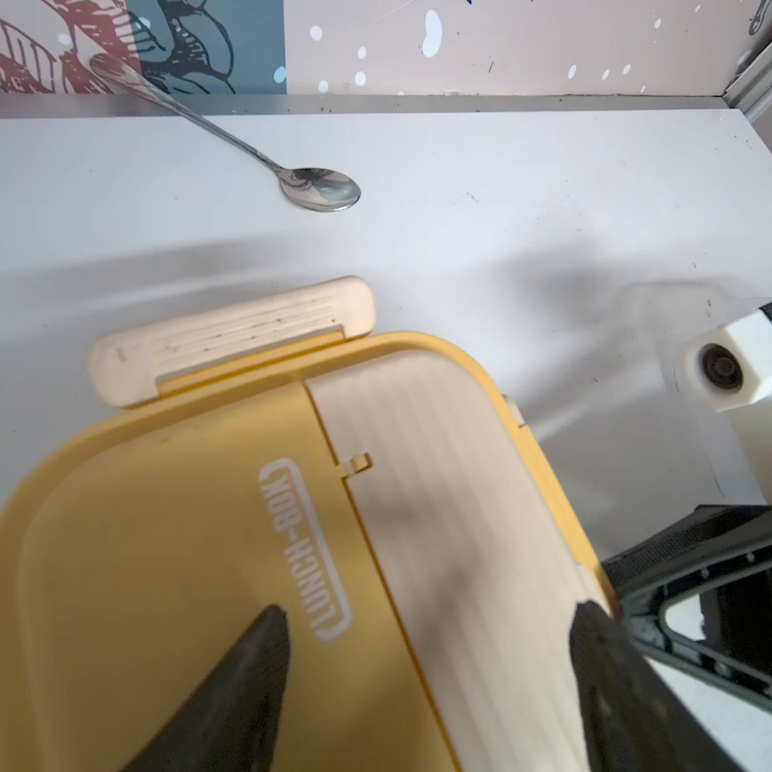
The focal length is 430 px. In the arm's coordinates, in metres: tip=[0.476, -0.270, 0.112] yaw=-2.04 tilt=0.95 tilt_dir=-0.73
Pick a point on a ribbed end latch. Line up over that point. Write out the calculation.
Ribbed end latch: pixel (233, 341)
Where the gripper would land: (404, 619)
Offset right in the image ≈ -0.051 m
Offset up in the image ≈ 0.066 m
Image right, in the arm's axes = (cos(yaw), sin(yaw)) = (cos(-2.04), sin(-2.04)) = (-0.452, -0.892)
Image up, in the arm's axes = (-sin(yaw), cos(yaw)) = (0.892, -0.452)
Move = offset right × image right + offset up × image up = -0.051 × (-0.452, -0.892) + 0.066 × (0.892, -0.452) = (0.082, 0.016) m
Target = tip + move = (0.476, -0.270) + (0.082, 0.016) = (0.558, -0.254) m
Length of the move = √(0.082² + 0.016²) = 0.084 m
Lined up before moving (within 0.02 m)? 0.084 ≥ 0.02, so no
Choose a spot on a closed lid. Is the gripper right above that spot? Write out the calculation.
Closed lid: pixel (184, 534)
Where the gripper would land: (404, 619)
Offset right in the image ≈ -0.054 m
Offset up in the image ≈ 0.018 m
Image right, in the arm's axes = (cos(yaw), sin(yaw)) = (cos(-2.04), sin(-2.04)) = (-0.452, -0.892)
Image up, in the arm's axes = (-sin(yaw), cos(yaw)) = (0.892, -0.452)
Move = offset right × image right + offset up × image up = -0.054 × (-0.452, -0.892) + 0.018 × (0.892, -0.452) = (0.040, 0.040) m
Target = tip + move = (0.476, -0.270) + (0.040, 0.040) = (0.516, -0.230) m
Length of the move = √(0.040² + 0.040²) = 0.057 m
Lined up (within 0.02 m)? 0.057 ≥ 0.02, so no
